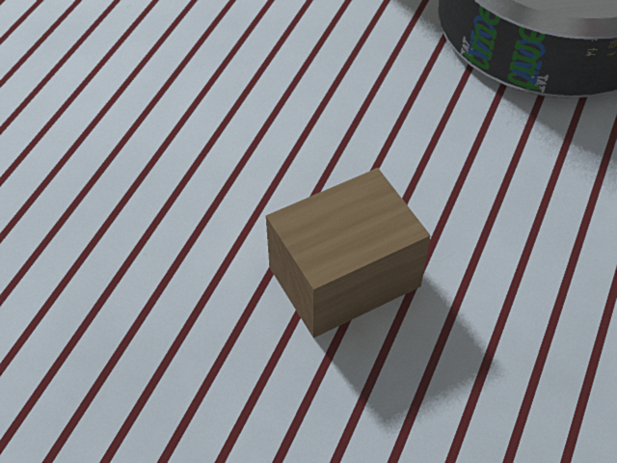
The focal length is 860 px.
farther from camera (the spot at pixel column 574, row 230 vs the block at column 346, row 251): the spot at pixel column 574, row 230
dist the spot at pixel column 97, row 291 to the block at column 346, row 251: 8 cm
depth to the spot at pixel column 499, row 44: 29 cm
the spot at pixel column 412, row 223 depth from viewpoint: 24 cm
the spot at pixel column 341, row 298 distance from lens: 24 cm
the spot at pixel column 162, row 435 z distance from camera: 23 cm
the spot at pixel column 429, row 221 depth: 27 cm
